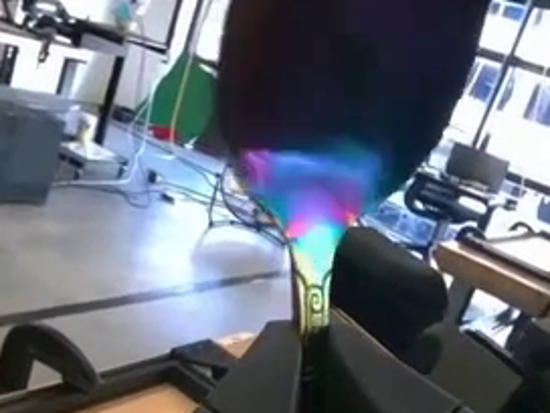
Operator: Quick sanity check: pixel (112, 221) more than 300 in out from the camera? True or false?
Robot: false
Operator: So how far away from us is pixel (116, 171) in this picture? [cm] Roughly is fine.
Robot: Depth: 431 cm.
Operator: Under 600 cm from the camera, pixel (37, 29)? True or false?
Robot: true
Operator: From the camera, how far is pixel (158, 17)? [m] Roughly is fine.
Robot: Maybe 4.21 m.
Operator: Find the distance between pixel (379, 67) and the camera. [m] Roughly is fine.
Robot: The camera is 0.11 m from pixel (379, 67).
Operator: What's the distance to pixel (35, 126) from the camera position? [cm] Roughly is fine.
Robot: About 331 cm from the camera.
